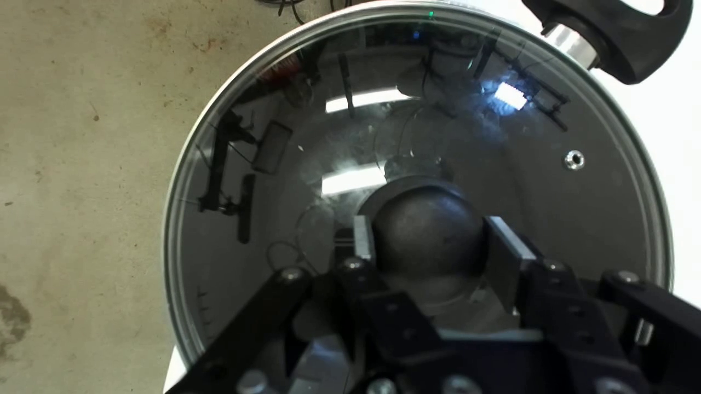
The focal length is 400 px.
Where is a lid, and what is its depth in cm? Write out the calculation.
Position in the image: (407, 89)
Edges: (169, 201), (630, 126)
Size in the image = √((630 - 169)² + (201 - 126)²) = 467 px
Actual size ≈ 25.0 cm
Distance = focal length · actual size / size in the image = 400 · 25.0 / 467 = 21.4 cm
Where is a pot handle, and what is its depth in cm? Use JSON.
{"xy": [633, 37], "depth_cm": 20.6}
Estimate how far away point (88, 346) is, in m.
1.046
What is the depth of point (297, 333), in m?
0.112
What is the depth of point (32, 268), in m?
1.061
